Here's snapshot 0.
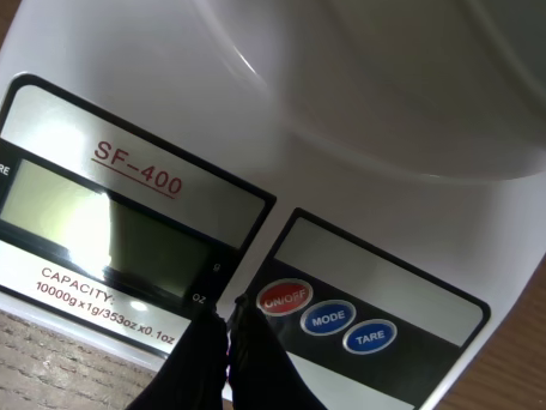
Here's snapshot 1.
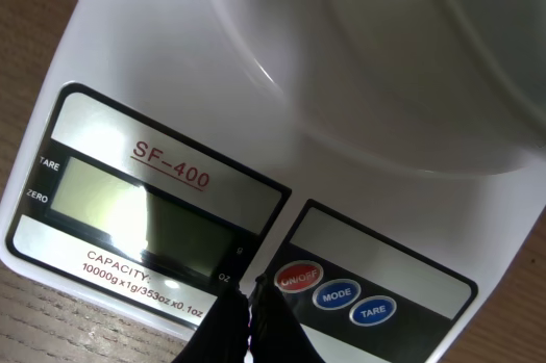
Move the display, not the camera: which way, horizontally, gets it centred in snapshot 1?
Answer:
right
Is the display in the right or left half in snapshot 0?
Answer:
left
